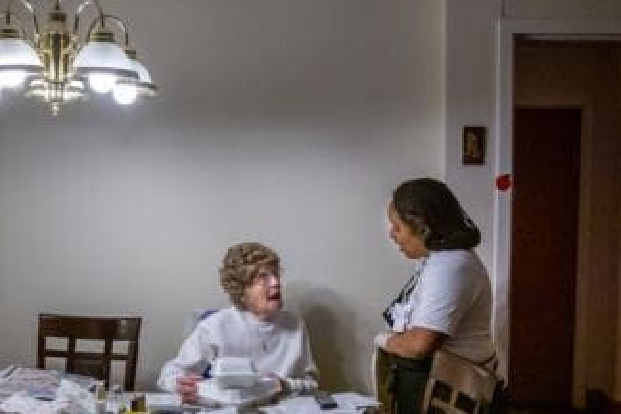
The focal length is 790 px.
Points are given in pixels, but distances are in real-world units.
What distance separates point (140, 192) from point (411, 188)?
1.44 meters

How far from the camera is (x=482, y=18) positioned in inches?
129

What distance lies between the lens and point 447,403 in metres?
2.10

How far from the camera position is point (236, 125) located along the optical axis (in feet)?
11.4

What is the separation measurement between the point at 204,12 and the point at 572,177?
266cm

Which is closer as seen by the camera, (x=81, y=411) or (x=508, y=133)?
(x=81, y=411)

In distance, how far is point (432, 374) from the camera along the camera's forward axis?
7.26 ft

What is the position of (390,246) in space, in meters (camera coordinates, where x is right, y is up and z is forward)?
(0.35, -0.17, 3.44)

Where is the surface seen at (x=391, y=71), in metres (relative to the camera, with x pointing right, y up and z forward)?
(0.35, 0.57, 3.43)

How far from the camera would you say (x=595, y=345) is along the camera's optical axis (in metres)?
4.86

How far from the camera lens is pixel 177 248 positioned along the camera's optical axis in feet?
11.5

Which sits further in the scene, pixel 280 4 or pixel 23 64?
pixel 280 4

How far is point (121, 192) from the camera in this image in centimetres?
353

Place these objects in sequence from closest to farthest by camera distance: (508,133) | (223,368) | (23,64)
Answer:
(23,64)
(223,368)
(508,133)

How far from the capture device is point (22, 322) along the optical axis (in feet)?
11.7

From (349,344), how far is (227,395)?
1.20 meters

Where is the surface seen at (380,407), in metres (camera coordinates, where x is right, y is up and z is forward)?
(0.21, -0.61, 2.37)

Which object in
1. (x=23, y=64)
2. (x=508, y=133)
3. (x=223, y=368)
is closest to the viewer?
(x=23, y=64)

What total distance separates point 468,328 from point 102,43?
138 centimetres

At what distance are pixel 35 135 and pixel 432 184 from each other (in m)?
1.93

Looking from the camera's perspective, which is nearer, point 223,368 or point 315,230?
point 223,368

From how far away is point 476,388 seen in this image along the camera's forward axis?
1936 mm

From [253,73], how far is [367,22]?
534 mm
